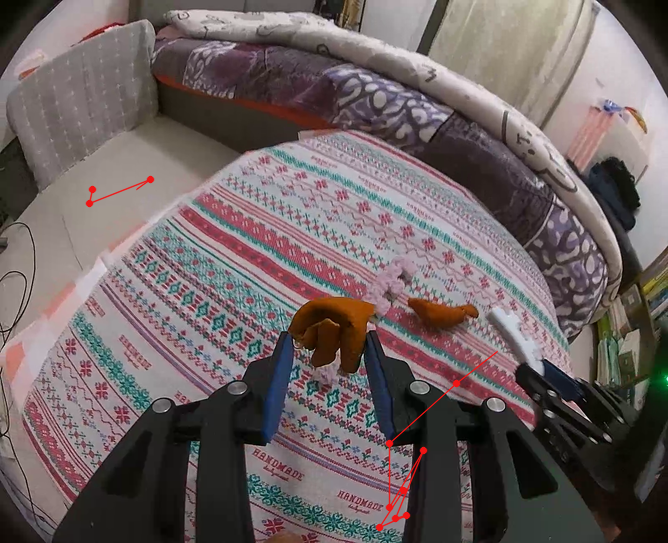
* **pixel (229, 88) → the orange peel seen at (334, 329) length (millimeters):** 725
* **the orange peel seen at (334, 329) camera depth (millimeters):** 106
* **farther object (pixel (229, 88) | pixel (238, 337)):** pixel (229, 88)
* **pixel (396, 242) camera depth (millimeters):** 273
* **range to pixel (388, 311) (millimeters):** 232
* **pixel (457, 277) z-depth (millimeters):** 265
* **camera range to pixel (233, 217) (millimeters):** 249
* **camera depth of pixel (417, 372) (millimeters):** 205
